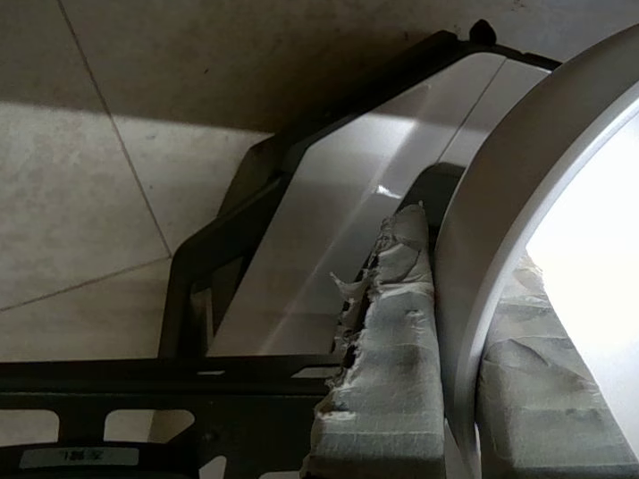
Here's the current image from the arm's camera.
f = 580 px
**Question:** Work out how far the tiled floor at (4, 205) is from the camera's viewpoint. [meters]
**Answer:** Approximately 0.646m.

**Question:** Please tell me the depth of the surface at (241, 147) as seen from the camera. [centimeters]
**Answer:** The camera is 67.0cm from the surface at (241, 147).

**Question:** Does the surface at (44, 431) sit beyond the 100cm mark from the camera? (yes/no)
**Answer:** no

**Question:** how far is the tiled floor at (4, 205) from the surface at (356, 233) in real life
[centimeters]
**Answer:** Roughly 39.3cm.

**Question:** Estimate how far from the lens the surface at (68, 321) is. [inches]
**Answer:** I'd estimate 28.0in.

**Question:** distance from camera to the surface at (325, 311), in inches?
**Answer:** That's 19.5in.

